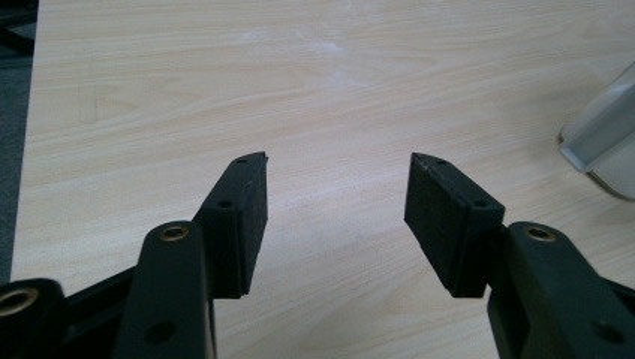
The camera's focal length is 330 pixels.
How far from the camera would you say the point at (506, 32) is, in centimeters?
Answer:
33
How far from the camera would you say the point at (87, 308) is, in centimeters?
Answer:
6
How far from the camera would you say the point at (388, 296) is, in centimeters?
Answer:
16
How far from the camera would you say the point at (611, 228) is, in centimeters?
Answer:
21
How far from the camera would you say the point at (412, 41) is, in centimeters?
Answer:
30
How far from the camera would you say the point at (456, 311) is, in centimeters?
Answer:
16
